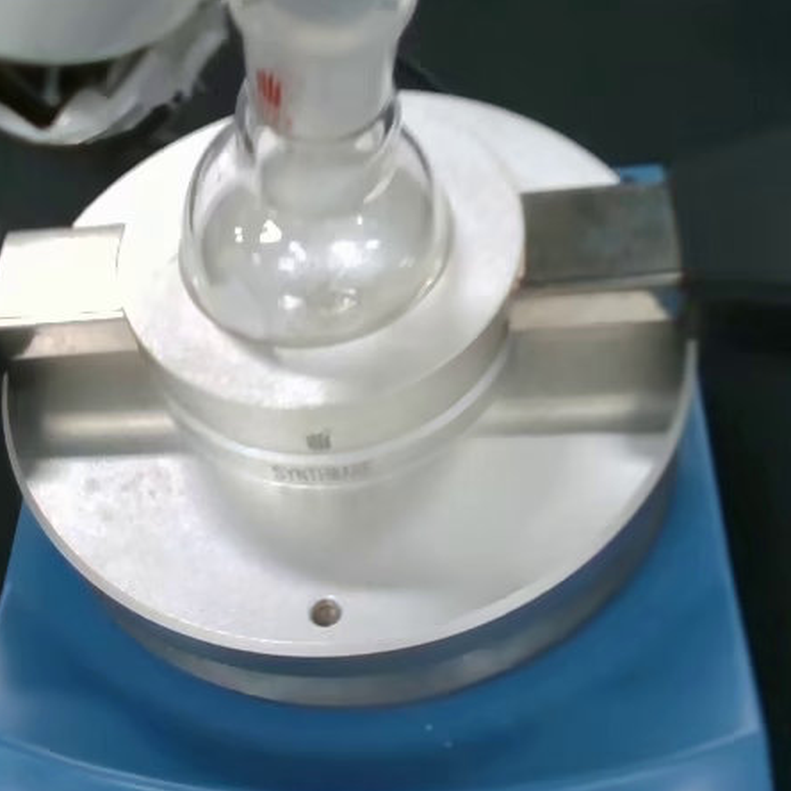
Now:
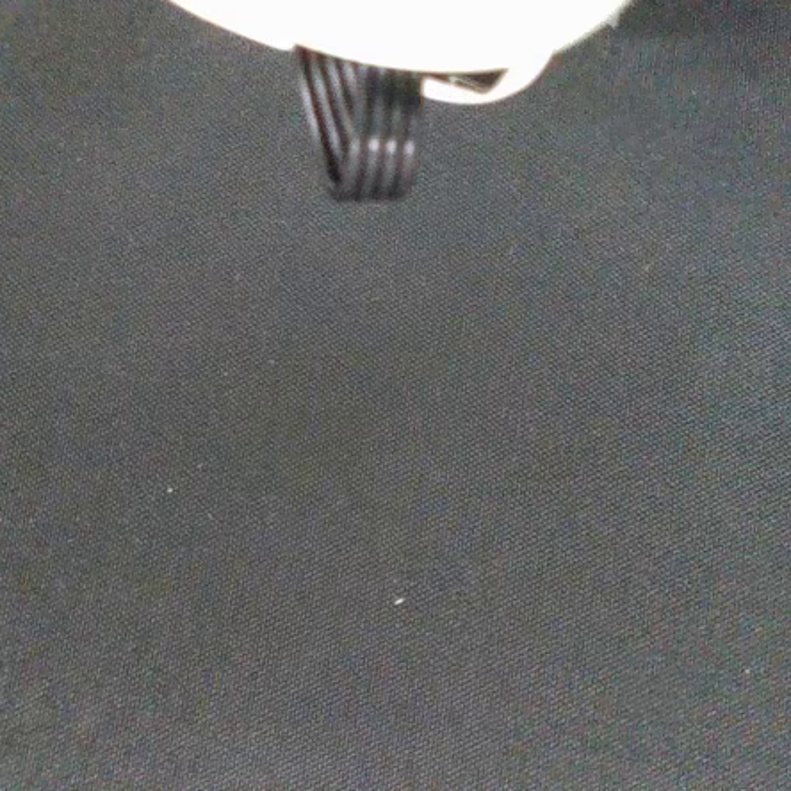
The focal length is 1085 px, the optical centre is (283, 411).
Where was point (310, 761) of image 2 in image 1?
out of view
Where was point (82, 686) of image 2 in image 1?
out of view
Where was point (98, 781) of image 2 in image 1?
out of view
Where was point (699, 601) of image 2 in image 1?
out of view
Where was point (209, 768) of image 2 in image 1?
out of view
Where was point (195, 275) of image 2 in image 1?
out of view
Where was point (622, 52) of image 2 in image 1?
out of view
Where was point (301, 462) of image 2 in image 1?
out of view
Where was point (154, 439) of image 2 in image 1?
out of view
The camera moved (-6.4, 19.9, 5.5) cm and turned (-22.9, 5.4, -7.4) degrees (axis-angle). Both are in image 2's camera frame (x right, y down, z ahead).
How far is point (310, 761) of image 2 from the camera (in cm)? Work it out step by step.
Same point in image 1: out of view, so can't triangulate
Depth ≈ 17.8 cm
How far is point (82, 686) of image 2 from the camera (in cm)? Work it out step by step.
Same point in image 1: out of view, so can't triangulate
Depth ≈ 18.0 cm
